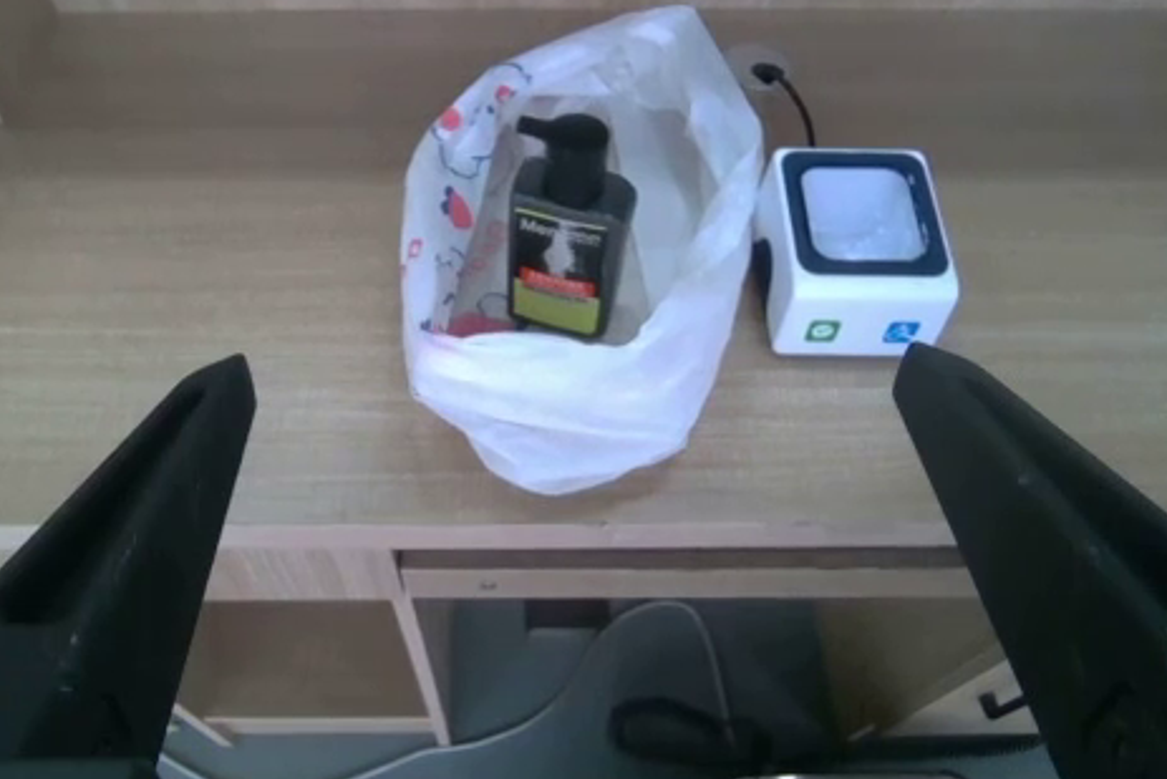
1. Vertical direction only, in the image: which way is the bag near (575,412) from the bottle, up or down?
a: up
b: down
b
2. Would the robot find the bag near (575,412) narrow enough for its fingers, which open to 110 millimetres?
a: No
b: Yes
a
